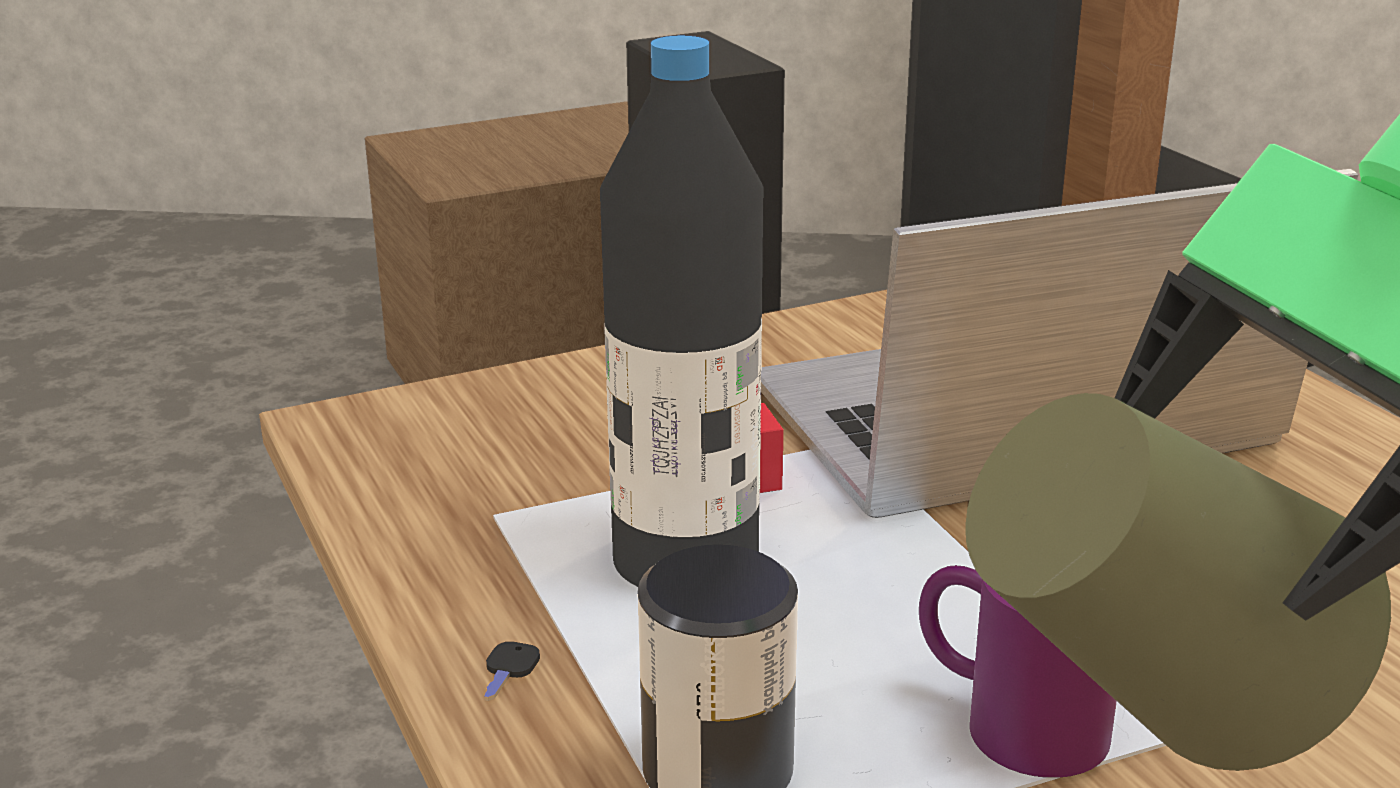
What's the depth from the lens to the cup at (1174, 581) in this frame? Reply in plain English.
In camera coordinates, the cup at (1174, 581) has a depth of 0.422 metres.
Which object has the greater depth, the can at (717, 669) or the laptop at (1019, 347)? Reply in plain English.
Between the can at (717, 669) and the laptop at (1019, 347), the more distant from the lens is the laptop.
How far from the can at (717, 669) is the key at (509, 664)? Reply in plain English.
Straight-line distance, the key at (509, 664) to the can at (717, 669): 0.188 metres.
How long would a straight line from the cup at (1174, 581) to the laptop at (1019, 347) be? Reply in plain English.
The 3D distance between the cup at (1174, 581) and the laptop at (1019, 347) comes to 0.548 metres.
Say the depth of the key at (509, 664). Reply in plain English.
The distance between the lens and the key at (509, 664) is 0.860 metres.
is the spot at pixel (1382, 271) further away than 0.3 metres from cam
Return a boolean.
True
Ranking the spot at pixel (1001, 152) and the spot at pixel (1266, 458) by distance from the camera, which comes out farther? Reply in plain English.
When the spot at pixel (1001, 152) and the spot at pixel (1266, 458) are compared by camera distance, the farther is the spot at pixel (1001, 152).
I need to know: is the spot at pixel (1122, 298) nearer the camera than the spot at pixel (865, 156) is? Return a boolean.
True
